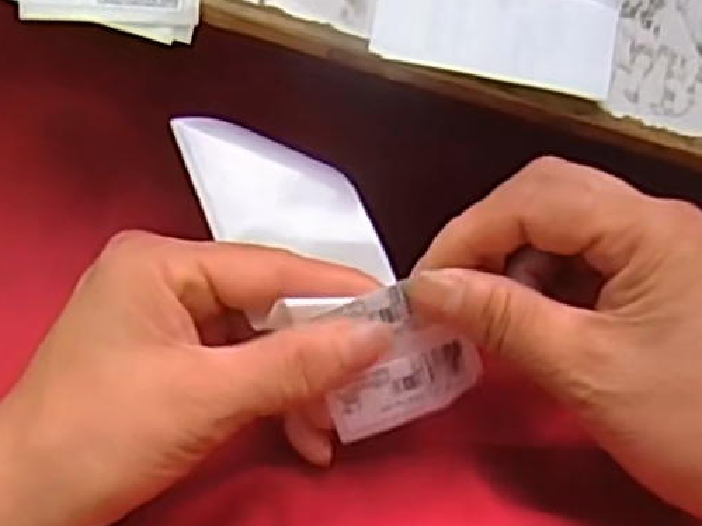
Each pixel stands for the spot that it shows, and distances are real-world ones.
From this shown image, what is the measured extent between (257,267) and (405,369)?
5.7 cm

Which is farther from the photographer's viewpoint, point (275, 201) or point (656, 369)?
point (275, 201)

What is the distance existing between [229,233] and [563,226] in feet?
0.358

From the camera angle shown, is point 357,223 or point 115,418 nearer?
point 115,418

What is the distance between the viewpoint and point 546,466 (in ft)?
1.046

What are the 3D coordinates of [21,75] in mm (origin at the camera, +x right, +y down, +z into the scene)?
(-123, -71, 362)

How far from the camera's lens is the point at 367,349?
28.1cm

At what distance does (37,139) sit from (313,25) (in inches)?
4.87

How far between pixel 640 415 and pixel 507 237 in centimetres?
6.3

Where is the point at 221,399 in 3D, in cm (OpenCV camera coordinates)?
(-3.6, 3.8, 26.5)

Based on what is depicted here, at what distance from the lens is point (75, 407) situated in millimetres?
263

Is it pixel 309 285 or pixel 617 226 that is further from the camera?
pixel 309 285

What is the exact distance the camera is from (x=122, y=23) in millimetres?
294

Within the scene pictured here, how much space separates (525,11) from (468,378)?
0.120 meters

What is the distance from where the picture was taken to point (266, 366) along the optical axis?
0.270 m

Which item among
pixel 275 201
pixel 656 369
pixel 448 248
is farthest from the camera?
pixel 275 201

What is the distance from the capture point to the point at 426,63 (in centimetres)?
29.5

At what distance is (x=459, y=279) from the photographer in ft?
0.914

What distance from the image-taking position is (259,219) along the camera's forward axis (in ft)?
1.022

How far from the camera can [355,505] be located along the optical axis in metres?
0.305

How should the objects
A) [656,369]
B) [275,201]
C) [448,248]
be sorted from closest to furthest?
[656,369] → [448,248] → [275,201]

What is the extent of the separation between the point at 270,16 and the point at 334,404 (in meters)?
0.125

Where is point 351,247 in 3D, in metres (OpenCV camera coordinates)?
(0.000, -0.005, 0.316)
